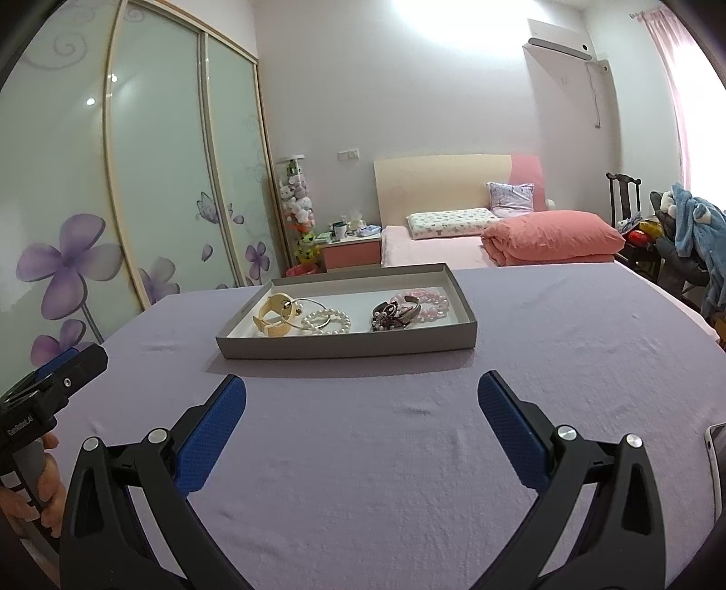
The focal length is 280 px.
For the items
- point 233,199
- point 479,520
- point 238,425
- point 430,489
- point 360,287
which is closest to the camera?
point 479,520

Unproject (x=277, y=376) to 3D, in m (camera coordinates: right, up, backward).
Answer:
(-0.100, -0.095, -0.308)

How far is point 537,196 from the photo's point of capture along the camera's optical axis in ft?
6.579

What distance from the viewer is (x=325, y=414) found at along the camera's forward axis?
9.70 inches

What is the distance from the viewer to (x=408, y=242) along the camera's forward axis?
6.062 ft

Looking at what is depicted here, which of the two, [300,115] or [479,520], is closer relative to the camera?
[479,520]

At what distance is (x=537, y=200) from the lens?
201.5 centimetres

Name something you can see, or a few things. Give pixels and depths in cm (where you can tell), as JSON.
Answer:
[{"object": "gold bangle", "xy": [277, 318]}, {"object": "pink bead bracelet", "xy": [429, 302]}, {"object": "shallow grey box tray", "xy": [345, 347], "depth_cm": 31.6}, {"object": "lilac cloth", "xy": [363, 454], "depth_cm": 19.9}, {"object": "white pearl bracelet", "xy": [328, 321]}]

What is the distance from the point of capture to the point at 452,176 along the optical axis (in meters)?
2.080

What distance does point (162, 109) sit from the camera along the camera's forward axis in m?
0.917

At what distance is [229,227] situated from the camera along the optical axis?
158.8cm

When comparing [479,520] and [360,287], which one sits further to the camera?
[360,287]

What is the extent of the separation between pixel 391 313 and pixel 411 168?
80.62 inches

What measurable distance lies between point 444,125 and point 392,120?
0.440 m

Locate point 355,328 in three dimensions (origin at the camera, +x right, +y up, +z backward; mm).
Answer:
(-11, -46, -383)

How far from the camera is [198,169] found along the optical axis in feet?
4.260

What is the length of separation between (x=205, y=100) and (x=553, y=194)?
9.498 ft

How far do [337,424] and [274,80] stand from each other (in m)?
2.744
